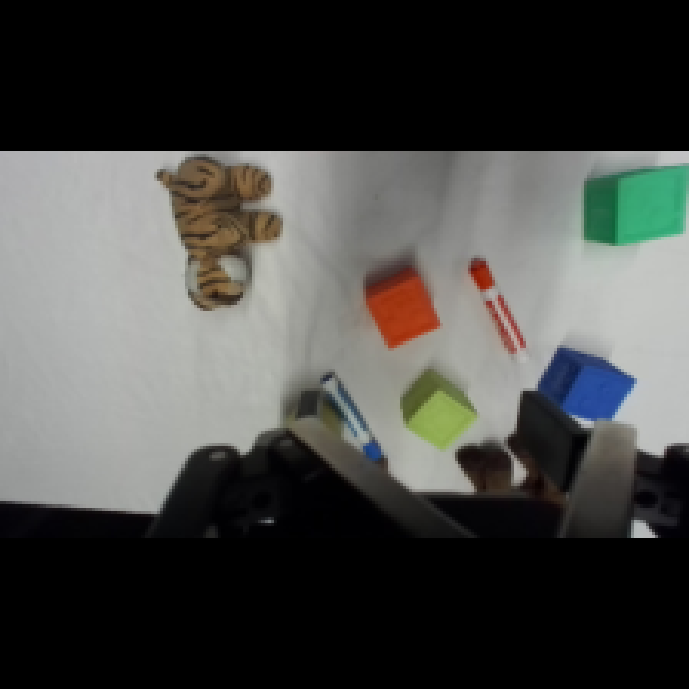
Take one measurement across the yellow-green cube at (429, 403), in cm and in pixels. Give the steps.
Real size ≈ 7.2 cm
Endpoints: (412, 386), (460, 434)
Size in the image = √((460 − 412)² + (434 − 386)²) = 68 px
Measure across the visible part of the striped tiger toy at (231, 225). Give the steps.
Real size ≈ 8.3 cm
Endpoints: (183, 239), (270, 215)
Size in the image = √((270 − 183)² + (239 − 215)²) = 90 px
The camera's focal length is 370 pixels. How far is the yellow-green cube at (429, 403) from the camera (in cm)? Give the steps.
Depth = focal length × real size / size in the image = 370 × 7.2 / 68 = 39.2 cm
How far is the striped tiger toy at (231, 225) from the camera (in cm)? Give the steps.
Depth = focal length × real size / size in the image = 370 × 8.3 / 90 = 34.1 cm
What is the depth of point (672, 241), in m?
0.37
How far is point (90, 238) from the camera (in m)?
0.39
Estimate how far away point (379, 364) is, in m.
0.43
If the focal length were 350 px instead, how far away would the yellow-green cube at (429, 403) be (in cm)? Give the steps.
Depth = focal length × real size / size in the image = 350 × 7.2 / 68 = 37.1 cm
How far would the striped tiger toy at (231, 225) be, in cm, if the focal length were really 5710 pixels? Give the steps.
Depth = focal length × real size / size in the image = 5710 × 8.3 / 90 = 526.6 cm
